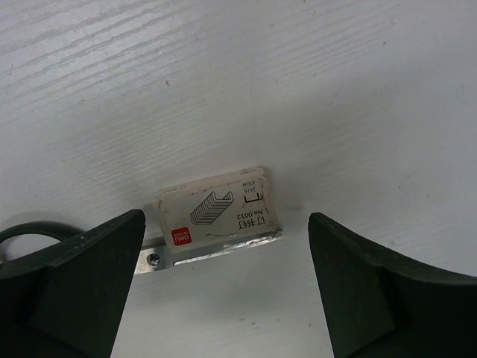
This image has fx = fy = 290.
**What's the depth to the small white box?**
139 millimetres

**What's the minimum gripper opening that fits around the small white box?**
32 millimetres

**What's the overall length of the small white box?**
54 millimetres

